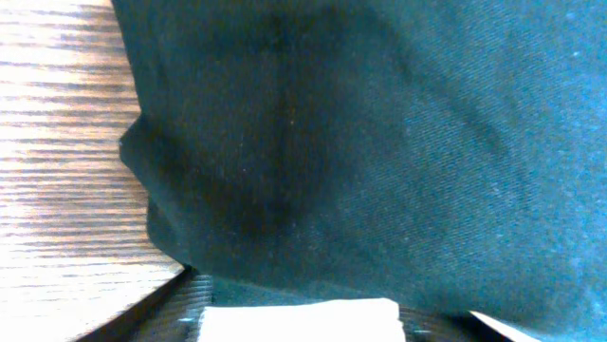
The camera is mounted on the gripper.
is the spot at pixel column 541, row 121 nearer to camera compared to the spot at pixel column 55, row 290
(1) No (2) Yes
(2)
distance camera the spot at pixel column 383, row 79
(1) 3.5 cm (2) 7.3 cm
(2)
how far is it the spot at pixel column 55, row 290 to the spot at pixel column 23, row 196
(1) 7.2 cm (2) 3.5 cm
(2)
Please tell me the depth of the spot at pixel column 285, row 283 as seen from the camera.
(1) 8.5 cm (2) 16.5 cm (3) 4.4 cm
(1)
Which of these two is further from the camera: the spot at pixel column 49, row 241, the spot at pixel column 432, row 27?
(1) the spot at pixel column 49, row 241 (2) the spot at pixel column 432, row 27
(1)
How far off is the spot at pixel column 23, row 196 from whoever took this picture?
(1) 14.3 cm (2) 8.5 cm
(2)
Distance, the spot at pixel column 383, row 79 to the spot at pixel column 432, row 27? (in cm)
1.6 cm.
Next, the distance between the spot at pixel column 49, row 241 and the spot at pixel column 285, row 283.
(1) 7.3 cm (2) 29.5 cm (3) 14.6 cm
(1)
